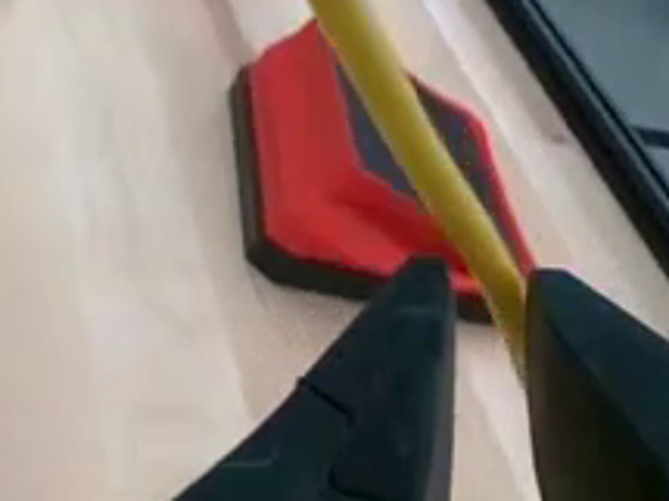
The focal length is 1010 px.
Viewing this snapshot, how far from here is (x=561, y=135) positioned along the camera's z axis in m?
0.51

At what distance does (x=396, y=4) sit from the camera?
528 millimetres

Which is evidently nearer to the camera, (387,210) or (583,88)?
(387,210)

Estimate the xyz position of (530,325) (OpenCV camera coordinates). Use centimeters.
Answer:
(1.9, 0.7, 9.7)

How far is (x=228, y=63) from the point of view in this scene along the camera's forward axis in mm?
425

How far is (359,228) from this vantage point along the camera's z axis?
0.34 m

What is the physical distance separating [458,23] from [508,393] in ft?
0.84

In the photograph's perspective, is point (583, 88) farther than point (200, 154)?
Yes

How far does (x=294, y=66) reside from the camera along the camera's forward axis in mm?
378

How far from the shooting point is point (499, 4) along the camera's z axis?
57.5 cm

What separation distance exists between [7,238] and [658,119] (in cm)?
234.8

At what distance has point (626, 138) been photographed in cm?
49.6

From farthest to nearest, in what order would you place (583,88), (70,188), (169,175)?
(583,88), (169,175), (70,188)

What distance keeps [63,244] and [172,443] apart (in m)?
0.07

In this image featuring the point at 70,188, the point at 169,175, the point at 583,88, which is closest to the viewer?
the point at 70,188

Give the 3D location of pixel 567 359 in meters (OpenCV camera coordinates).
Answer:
(0.020, 0.009, 0.086)

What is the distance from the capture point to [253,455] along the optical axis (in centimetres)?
6.7

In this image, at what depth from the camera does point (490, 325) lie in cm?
38.2

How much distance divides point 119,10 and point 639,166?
0.25 meters

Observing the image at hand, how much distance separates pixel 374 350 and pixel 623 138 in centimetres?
44.2

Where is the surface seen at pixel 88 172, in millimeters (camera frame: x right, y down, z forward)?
(-82, -27, 345)

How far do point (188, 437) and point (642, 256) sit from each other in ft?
0.84
